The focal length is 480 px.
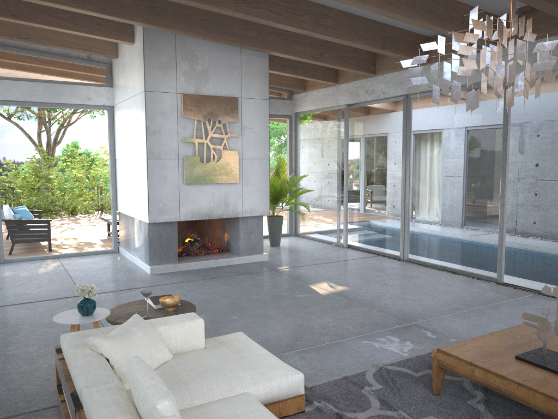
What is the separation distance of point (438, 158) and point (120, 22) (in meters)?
5.19

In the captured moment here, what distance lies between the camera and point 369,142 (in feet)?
28.7

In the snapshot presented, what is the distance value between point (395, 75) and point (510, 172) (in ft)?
15.3

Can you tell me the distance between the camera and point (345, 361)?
159 inches

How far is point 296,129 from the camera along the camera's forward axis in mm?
10675

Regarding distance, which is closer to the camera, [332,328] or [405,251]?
[332,328]

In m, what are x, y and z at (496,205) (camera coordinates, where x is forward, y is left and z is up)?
(6.61, -2.97, 0.06)

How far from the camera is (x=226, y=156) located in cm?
762

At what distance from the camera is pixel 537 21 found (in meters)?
5.81

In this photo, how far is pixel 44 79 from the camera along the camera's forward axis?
26.7 feet

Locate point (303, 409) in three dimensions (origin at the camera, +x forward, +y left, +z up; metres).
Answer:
(3.19, -0.16, -1.32)

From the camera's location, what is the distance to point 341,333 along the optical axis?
469cm

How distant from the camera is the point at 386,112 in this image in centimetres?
835

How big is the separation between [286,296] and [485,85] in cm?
412

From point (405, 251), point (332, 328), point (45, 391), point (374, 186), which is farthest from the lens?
point (374, 186)

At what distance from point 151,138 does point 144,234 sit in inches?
59.1

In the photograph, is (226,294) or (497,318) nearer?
(497,318)

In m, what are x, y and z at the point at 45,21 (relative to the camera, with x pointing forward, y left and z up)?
(6.64, 3.21, 2.58)

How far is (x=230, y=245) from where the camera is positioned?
329 inches

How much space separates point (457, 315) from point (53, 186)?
6.82m

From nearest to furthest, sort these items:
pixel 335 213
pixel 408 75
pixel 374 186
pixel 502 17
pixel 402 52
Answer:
pixel 502 17
pixel 408 75
pixel 402 52
pixel 374 186
pixel 335 213

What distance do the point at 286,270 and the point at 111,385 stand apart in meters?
5.05
